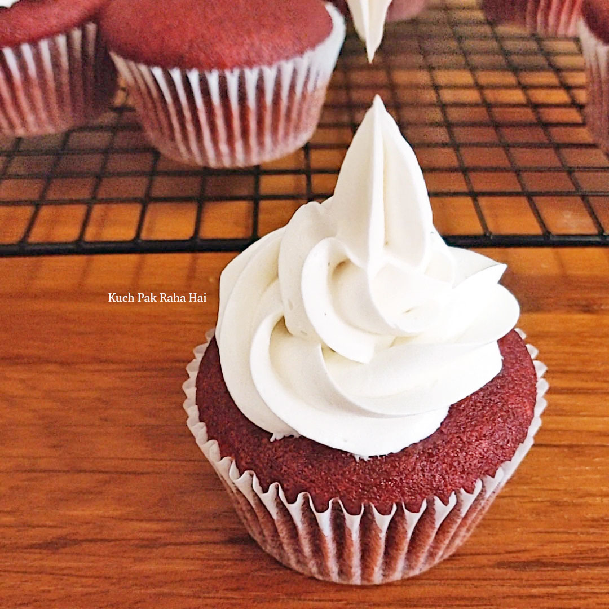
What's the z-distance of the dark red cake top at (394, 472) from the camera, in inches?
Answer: about 7.0in
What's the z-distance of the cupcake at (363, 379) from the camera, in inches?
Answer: about 7.1in
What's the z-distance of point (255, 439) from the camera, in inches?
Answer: about 7.2in
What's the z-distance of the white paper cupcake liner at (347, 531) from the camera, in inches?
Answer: about 7.3in
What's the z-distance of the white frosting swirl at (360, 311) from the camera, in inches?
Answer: about 7.1in
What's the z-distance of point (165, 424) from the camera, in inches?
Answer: about 9.2in
